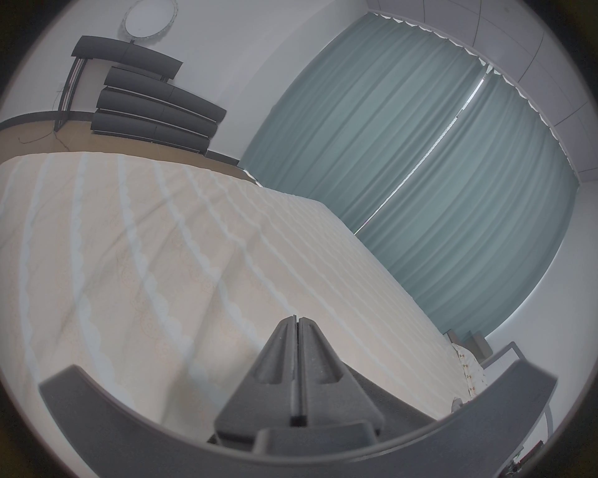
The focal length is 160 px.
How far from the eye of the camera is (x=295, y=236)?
44.0cm

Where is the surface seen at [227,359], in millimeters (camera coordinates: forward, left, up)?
(128, 70, -119)

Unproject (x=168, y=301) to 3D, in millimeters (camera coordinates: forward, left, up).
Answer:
(129, 133, -64)

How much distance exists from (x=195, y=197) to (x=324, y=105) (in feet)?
5.493

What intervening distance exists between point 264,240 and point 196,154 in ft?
5.637

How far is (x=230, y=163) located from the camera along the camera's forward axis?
5.912ft

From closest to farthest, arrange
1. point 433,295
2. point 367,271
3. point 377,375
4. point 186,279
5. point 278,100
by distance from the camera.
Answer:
point 186,279, point 377,375, point 367,271, point 433,295, point 278,100

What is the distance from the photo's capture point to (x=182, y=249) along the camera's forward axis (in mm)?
185

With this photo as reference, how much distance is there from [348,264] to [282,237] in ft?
0.927

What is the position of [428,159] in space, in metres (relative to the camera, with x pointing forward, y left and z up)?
(0.973, -1.021, 0.627)

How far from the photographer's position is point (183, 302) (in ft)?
0.458

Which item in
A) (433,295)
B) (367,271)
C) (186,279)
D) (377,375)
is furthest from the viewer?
(433,295)

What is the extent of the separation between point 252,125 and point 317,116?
781 millimetres

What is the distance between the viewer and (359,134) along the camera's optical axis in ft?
3.952

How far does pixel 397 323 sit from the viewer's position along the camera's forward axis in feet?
1.463

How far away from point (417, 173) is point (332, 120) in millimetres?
892

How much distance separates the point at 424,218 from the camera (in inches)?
41.47

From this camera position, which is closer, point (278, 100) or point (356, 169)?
point (356, 169)

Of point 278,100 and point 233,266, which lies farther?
point 278,100

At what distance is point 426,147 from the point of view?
964mm

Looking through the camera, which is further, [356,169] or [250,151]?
[250,151]

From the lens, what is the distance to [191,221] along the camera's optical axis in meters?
0.228
